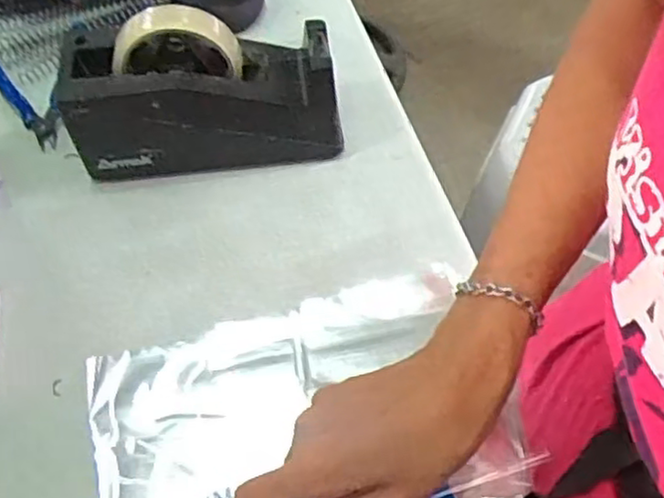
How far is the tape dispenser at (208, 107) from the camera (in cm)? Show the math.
Edge pixels: (57, 109), (334, 81)
Actual size: about 21.4 cm
Size in pixels = sqrt((334 - 57)^2 + (109 - 81)^2) = 278 px
Focal length: about 680 px
Depth = focal length * actual size / size in pixels = 680 * 21.4 / 278 = 52.3 cm
